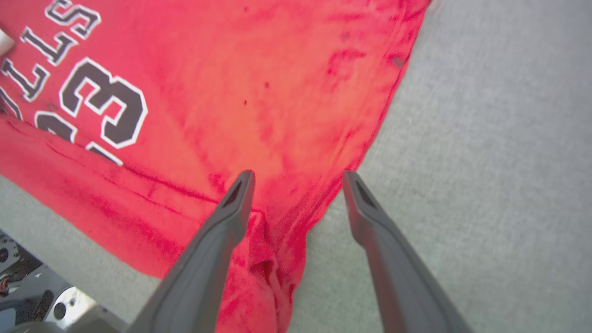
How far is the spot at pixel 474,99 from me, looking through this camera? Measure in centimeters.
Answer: ~15cm
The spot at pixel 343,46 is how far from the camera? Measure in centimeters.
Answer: ~15cm
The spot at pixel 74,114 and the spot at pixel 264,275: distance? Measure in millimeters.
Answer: ~180mm
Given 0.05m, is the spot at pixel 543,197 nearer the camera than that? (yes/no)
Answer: No
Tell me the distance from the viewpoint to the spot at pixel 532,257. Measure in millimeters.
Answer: ~127mm
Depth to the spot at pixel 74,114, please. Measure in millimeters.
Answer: ~162mm
